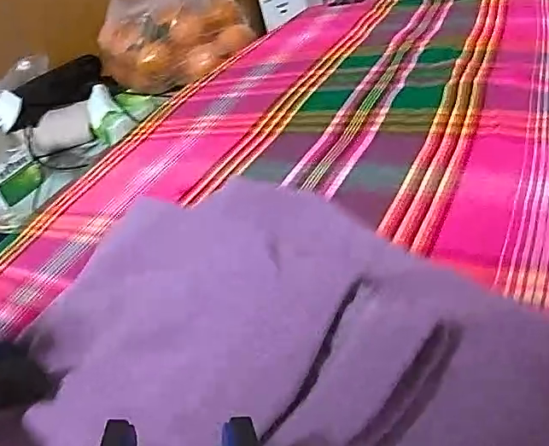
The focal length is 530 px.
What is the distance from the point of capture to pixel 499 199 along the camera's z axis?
23.9 centimetres

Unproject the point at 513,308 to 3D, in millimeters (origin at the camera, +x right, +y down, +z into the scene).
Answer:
(83, 26, 166)

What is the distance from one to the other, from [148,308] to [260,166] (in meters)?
0.155

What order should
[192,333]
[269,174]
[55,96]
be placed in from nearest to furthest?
[192,333], [269,174], [55,96]

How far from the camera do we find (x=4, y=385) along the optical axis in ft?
0.573

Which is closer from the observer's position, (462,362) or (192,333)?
(462,362)

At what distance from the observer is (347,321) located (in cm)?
17.4

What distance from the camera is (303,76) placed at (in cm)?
45.8

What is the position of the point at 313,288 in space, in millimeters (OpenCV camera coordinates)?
(14, 23, 187)

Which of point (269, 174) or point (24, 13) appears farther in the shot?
point (24, 13)

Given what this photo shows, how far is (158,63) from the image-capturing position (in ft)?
3.129

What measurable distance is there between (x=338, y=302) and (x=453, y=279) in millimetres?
45

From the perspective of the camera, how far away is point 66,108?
96.9 centimetres

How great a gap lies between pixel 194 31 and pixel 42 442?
0.916m

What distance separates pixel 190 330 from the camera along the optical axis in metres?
0.191

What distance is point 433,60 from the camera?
0.404m

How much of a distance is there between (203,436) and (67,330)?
95mm

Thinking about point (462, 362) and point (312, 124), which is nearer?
point (462, 362)

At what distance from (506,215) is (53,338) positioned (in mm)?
213

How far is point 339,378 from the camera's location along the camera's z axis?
0.157 meters

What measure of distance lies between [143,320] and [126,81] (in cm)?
89.9

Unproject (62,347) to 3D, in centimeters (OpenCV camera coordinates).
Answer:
(-9.0, 5.3, 20.7)

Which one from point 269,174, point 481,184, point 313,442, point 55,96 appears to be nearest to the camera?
point 313,442
